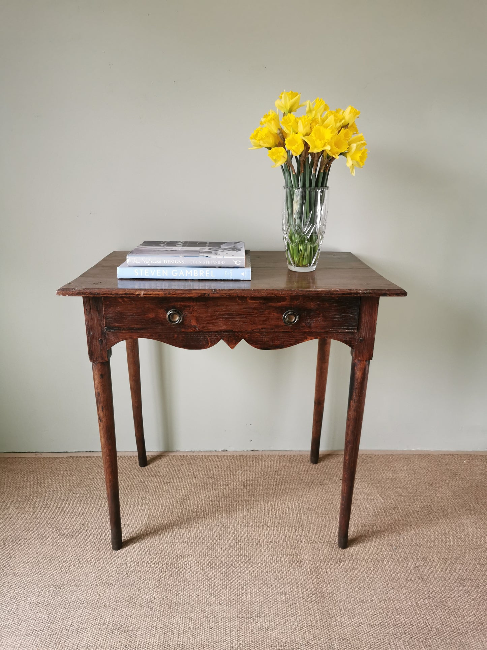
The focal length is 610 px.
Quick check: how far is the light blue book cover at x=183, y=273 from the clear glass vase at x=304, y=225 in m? about 0.31 m
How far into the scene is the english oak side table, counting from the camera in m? about 1.40 m
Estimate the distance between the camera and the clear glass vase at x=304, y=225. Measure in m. about 1.45 m
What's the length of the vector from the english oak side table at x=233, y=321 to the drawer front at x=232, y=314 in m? about 0.02 m
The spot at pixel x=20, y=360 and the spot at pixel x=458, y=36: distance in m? about 1.57 m
